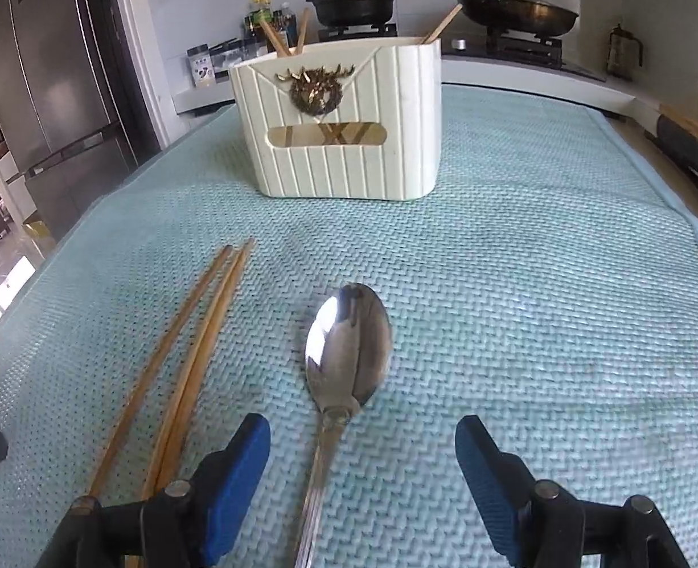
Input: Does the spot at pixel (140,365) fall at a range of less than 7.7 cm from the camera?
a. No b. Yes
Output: a
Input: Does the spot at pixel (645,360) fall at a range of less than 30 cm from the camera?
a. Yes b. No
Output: a
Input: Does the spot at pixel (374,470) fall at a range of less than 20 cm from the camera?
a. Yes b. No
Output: a
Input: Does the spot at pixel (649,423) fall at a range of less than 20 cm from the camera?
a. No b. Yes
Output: b
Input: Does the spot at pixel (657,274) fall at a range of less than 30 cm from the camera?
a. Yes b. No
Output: a
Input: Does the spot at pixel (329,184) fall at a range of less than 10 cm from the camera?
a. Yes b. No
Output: b
